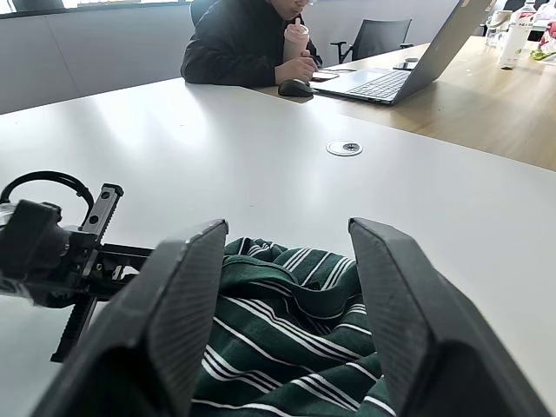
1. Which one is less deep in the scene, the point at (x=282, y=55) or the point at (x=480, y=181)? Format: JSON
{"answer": "point at (x=480, y=181)"}
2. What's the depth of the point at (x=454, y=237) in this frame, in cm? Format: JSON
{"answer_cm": 27.9}
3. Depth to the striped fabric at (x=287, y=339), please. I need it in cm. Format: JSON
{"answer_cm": 17.3}
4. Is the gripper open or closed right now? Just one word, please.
Open
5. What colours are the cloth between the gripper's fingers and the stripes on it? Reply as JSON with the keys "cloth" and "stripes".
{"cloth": "dark green", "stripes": "white"}
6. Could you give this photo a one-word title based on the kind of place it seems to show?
Office
